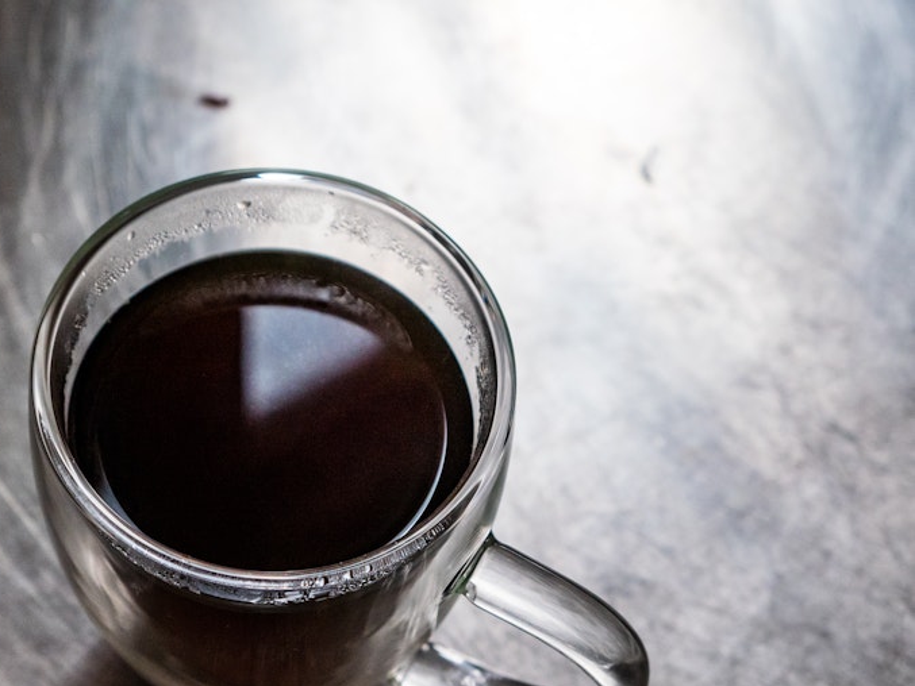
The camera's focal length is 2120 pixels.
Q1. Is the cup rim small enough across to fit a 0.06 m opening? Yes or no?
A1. No.

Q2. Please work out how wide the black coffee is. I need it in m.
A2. 0.074

